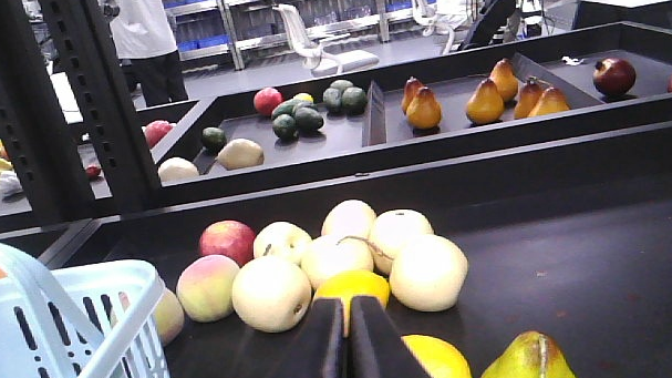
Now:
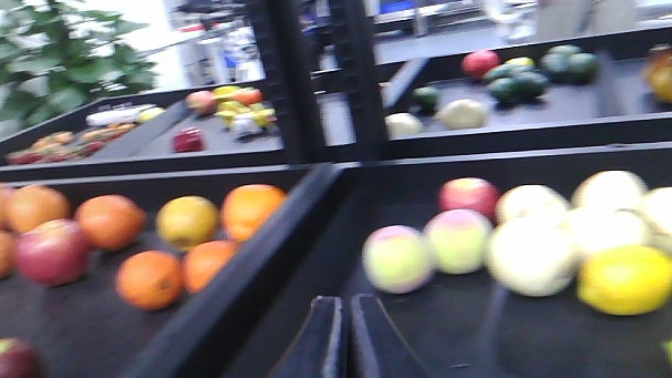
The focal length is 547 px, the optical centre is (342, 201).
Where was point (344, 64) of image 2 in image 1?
[87, 116]
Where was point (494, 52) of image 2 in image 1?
[277, 89]
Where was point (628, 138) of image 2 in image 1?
[374, 165]
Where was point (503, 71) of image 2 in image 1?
[284, 107]
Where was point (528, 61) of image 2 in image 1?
[309, 96]
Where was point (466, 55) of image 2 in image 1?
[256, 93]
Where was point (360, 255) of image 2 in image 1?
hidden
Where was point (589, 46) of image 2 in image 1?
[359, 80]
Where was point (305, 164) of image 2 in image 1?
[61, 224]
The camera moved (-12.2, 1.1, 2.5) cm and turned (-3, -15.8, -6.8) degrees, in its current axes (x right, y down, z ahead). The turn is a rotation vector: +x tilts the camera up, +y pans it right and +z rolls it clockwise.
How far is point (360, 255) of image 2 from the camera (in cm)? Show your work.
In image 1: hidden, so can't triangulate
Depth by eye ≈ 74.2 cm
